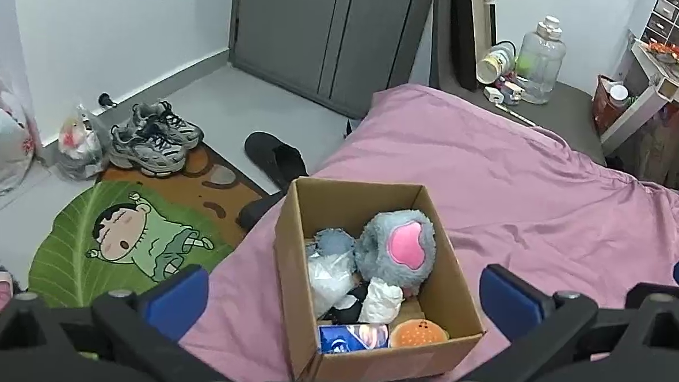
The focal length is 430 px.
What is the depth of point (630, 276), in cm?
54.6
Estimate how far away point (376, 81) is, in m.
1.551
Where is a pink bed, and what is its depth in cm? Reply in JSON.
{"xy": [552, 198], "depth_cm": 66.9}
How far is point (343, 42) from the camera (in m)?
1.536
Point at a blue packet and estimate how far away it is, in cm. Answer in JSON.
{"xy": [351, 339], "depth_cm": 39.5}
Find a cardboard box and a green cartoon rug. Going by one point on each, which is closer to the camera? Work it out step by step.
Cardboard box: pixel (293, 244), depth ~ 41.6 cm
Green cartoon rug: pixel (121, 244), depth ~ 98.3 cm
Compare the depths: 41.6 < 98.3
Closer: cardboard box
